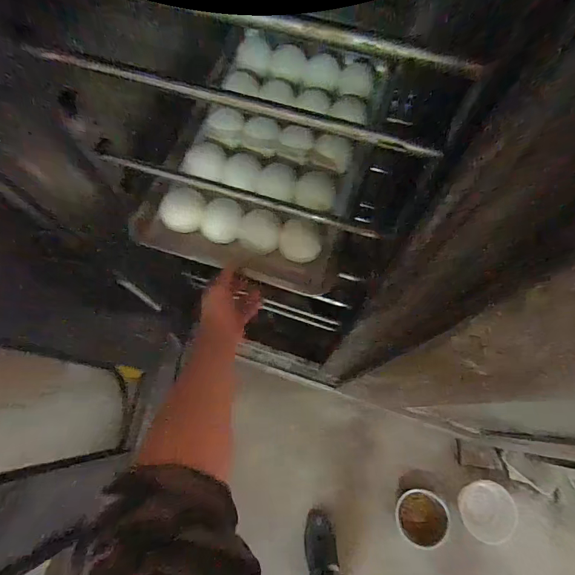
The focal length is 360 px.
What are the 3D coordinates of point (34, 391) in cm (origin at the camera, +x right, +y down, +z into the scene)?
(-40.7, 16.8, 58.5)

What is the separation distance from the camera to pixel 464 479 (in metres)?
1.29

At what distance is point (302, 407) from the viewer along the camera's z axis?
1.52 metres

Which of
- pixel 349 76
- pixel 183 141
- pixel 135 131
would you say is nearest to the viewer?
pixel 135 131

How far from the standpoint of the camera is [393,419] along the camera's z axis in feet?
4.71

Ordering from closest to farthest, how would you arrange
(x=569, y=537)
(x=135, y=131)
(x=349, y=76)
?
(x=135, y=131), (x=349, y=76), (x=569, y=537)

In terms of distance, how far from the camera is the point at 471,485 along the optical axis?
121.0 centimetres

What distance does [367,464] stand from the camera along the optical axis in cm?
143.2

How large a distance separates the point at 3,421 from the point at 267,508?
1.17 meters

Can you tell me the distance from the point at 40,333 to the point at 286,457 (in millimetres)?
1159

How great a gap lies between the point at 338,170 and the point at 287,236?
0.17 m

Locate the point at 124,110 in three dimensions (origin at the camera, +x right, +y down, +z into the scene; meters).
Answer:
(-0.275, -0.300, 0.614)

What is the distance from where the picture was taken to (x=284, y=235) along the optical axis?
0.67 m

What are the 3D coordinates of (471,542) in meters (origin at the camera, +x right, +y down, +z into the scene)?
(0.606, 0.838, 1.193)

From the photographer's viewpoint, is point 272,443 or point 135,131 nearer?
point 135,131

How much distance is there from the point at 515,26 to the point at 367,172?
306mm

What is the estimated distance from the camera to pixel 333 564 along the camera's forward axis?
1.13 metres

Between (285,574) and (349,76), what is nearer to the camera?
(349,76)

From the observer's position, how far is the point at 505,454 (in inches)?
50.06

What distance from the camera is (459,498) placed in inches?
48.88

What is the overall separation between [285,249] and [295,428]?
3.495 feet

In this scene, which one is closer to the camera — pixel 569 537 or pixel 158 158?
pixel 158 158

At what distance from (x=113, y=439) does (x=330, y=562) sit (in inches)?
32.09
